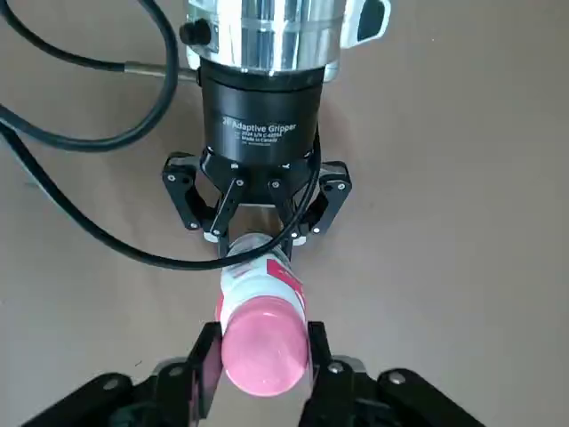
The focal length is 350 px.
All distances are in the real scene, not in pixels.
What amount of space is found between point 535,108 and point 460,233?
149 millimetres

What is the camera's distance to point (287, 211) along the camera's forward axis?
0.264 metres

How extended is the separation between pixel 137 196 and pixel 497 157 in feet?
1.202

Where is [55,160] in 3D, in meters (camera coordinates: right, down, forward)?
(-0.222, -0.052, 0.329)

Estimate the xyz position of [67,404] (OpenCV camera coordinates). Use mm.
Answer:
(-60, 52, 93)

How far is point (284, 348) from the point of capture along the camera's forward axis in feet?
0.472

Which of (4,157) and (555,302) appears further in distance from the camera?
(555,302)

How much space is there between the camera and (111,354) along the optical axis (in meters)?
0.345

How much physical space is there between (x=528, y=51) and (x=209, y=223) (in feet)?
1.182

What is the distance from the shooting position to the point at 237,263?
21.9 centimetres

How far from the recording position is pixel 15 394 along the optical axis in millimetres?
343

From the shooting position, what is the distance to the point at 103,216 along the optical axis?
0.336 meters

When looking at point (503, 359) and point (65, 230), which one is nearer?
point (65, 230)

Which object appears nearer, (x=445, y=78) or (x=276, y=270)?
(x=276, y=270)

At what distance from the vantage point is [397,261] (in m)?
0.354

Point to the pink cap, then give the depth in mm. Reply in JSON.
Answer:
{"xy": [265, 352], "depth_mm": 143}

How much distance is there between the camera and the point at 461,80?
13.60 inches

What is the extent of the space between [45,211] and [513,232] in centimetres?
47.4
